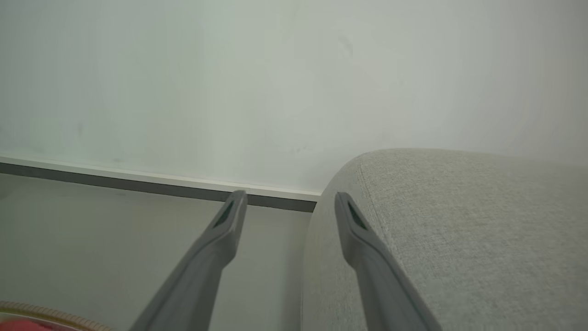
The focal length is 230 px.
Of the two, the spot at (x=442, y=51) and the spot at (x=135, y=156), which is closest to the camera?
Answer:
The spot at (x=442, y=51) is closer.
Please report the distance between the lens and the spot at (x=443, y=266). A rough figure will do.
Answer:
About 142 mm from the camera.
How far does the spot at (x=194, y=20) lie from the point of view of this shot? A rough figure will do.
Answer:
I'd say 414 mm.
